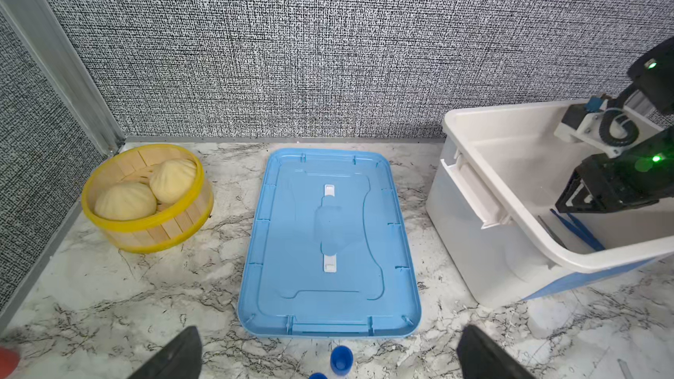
If the blue lid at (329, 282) and the blue cap at (342, 358) swapped places, would the blue lid end up closer to the camera than it is now? Format: JSON
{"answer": "yes"}

If something moved straight from the lens to each object at the same pace, which trip, to the blue lid or the blue cap at (342, 358), would be quicker? Format: JSON
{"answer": "the blue cap"}

